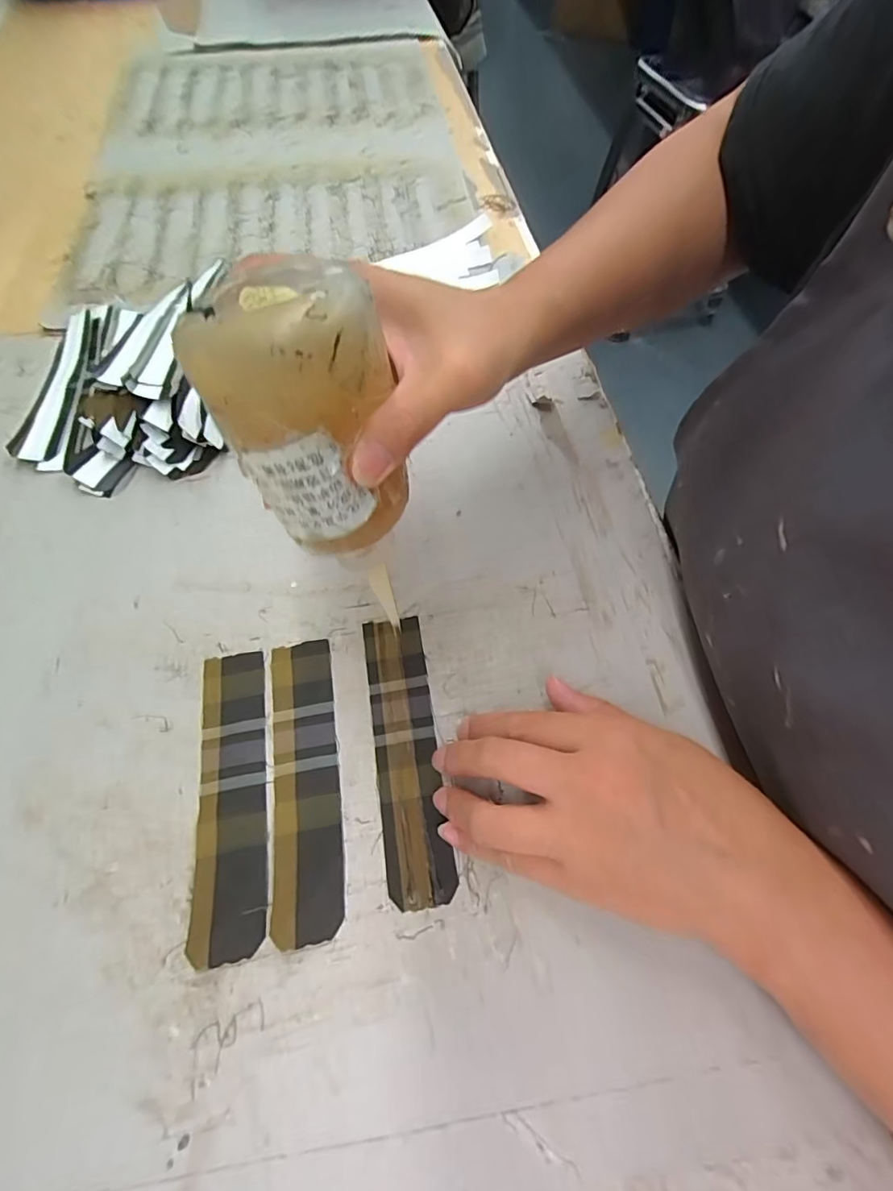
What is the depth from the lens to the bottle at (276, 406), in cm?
20.0
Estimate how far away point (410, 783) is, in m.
0.264
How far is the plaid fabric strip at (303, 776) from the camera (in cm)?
25.8
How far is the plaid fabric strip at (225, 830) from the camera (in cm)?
25.3
